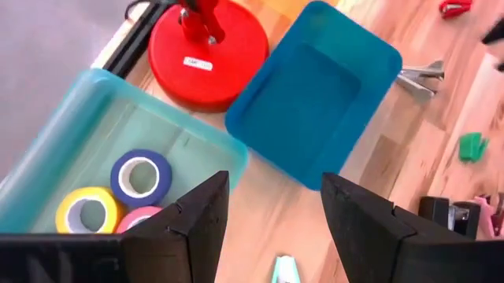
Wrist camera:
<question>After a horizontal flip of this photo, the yellow roll located at (68, 222) would be on which side of the gripper: right or left?
A: right B: left</question>
<answer>A</answer>
<question>To reach the teal bin located at (111, 120) from the image centre, should the gripper move towards or away from the image's left edge?
A: towards B: away from</question>
<answer>A</answer>
